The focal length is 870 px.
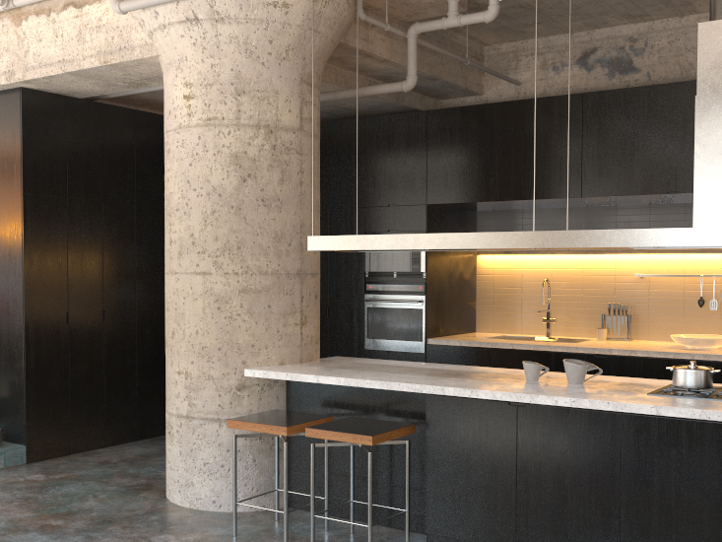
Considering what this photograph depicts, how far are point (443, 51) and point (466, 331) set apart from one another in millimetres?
2787

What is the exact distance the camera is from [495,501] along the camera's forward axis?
4.53m

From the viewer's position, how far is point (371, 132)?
8281 mm

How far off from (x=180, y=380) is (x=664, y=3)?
4.98 m

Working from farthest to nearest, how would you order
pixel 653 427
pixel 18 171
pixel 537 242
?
pixel 18 171 → pixel 537 242 → pixel 653 427

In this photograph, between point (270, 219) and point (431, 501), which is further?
point (270, 219)

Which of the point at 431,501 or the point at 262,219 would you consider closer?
the point at 431,501

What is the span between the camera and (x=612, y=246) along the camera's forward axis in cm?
441

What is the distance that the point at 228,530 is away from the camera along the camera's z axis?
5.24 meters

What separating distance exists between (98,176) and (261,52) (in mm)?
2634

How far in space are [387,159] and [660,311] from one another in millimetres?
2833

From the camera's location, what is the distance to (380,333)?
27.0 feet

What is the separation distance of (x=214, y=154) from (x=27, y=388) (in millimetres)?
2798

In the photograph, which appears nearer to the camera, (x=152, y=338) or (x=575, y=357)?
(x=575, y=357)

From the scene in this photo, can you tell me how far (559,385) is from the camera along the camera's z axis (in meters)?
4.76

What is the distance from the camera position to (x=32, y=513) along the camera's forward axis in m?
5.60

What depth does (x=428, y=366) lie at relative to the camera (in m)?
5.72

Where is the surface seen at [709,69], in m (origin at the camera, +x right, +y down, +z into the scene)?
(1.68, -0.97, 4.23)

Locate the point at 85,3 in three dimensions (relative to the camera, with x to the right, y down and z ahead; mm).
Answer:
(-1975, -1913, 6361)

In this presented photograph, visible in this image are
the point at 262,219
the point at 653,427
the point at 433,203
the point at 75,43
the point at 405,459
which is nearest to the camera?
the point at 653,427

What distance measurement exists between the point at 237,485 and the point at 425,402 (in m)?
1.42

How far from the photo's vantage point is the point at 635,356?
6882 mm

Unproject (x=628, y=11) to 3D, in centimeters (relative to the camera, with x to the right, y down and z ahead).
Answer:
(229, -222, 755)
